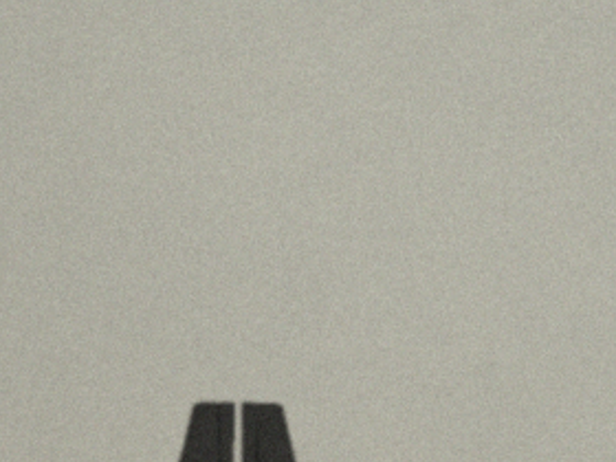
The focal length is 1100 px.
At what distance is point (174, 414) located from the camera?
251 mm

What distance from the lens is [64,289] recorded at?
22.6 cm

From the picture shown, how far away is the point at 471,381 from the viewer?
0.827 feet

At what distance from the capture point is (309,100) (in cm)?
20.3
